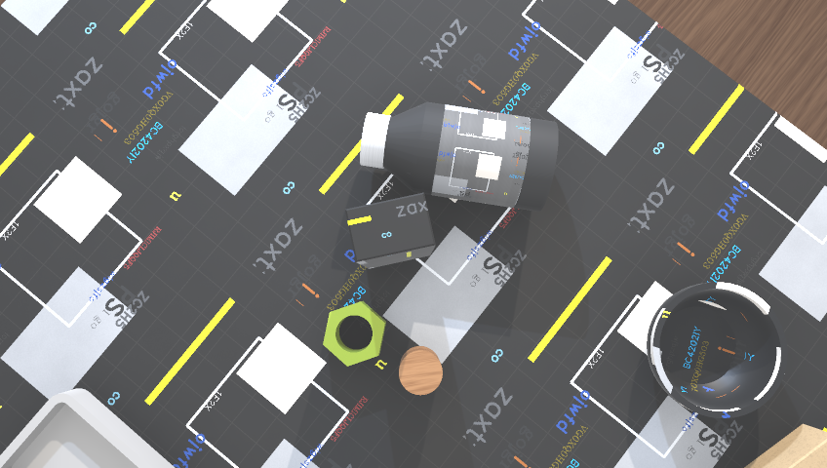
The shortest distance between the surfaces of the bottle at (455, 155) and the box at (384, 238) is 0.9cm.
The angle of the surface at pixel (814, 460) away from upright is 90°.
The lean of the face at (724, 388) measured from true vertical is 39°.
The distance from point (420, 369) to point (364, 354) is 3.4cm.
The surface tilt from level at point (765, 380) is 84°.
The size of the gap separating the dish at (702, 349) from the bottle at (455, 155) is 8.6cm.
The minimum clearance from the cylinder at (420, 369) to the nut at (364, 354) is 1.3cm.
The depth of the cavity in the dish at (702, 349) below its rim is 2.6cm.
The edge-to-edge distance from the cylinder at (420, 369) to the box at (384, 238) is 5.1cm.
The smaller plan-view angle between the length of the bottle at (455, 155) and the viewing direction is 83°.
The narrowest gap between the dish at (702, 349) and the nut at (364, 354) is 14.7cm.
